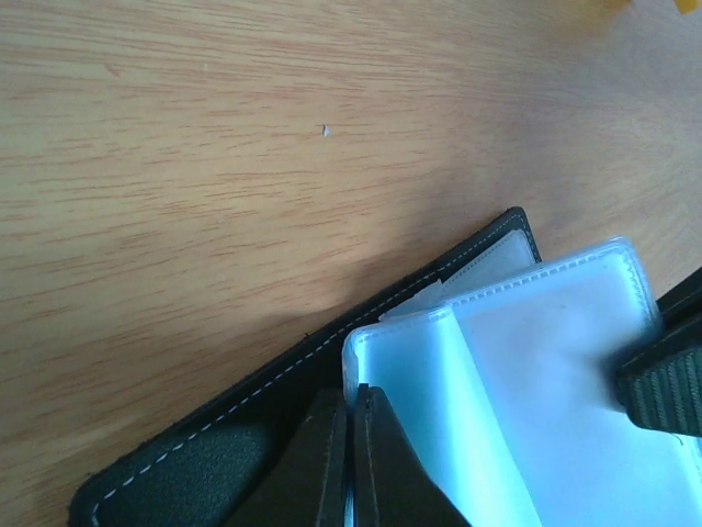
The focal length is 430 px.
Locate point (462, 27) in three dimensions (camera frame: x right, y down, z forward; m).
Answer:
(0.044, -0.089, 0.163)

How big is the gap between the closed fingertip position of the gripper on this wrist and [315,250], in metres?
0.039

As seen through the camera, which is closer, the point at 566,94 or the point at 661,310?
the point at 661,310

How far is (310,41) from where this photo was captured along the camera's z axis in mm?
117

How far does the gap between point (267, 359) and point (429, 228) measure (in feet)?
0.219

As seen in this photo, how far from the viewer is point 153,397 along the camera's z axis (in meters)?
0.081

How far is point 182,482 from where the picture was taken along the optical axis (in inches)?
3.13

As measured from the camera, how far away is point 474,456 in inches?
3.80

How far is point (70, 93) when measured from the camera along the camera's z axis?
0.263ft

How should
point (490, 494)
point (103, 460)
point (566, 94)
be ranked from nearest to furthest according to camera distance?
point (103, 460)
point (490, 494)
point (566, 94)

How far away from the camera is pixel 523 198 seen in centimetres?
17.2

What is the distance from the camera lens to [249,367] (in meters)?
0.094

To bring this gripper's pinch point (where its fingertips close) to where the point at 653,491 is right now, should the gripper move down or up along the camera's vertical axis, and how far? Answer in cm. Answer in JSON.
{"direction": "down", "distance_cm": 1.9}

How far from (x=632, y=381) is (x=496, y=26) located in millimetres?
151

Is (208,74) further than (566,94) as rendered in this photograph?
No

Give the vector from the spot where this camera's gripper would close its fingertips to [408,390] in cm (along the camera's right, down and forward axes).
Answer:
(1.3, -0.5, 0.1)

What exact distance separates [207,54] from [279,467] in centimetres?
8.8

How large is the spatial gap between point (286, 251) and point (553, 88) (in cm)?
17.0

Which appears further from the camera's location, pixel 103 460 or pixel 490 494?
pixel 490 494

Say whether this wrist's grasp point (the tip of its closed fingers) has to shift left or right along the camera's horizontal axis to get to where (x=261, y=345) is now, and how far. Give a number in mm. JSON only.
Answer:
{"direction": "left", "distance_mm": 20}

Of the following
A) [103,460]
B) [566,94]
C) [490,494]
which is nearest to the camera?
[103,460]

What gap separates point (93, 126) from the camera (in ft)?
0.268

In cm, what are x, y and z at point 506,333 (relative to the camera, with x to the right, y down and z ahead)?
(3.7, 1.7, 10.0)

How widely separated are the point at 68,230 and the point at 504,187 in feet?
0.467

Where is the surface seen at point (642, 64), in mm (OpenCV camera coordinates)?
(201, -134, 290)

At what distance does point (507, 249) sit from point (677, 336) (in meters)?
0.066

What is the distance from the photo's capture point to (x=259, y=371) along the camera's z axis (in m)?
0.094
